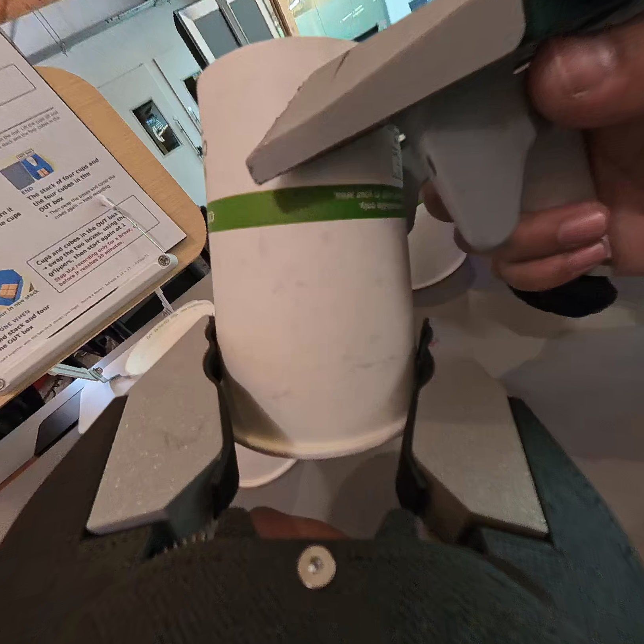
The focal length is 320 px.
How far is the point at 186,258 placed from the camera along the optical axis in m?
0.38

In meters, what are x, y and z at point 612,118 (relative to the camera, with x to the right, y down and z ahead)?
(0.080, -0.055, 0.093)

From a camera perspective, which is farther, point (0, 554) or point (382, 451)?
point (382, 451)

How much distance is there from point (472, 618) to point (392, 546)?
1.3cm

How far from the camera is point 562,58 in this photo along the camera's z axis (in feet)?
0.28

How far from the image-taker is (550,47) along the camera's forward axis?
3.40 inches

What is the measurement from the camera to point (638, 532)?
0.388 ft

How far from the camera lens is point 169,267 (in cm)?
36.2

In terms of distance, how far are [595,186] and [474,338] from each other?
0.369 ft

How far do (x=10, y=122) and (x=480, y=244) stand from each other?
1.499 feet

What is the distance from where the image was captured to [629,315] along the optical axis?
18.6 centimetres

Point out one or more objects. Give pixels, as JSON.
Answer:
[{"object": "green band", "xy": [307, 207]}]

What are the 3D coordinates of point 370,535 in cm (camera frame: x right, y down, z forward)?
(2.5, 11.1, 15.8)

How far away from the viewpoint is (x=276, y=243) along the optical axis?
0.298 feet

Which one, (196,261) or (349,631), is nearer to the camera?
(349,631)

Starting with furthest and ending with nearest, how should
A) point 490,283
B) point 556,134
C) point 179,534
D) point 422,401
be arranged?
point 490,283 > point 556,134 > point 422,401 > point 179,534

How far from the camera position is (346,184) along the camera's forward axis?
0.09 metres

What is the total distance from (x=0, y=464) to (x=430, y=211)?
2.106 feet
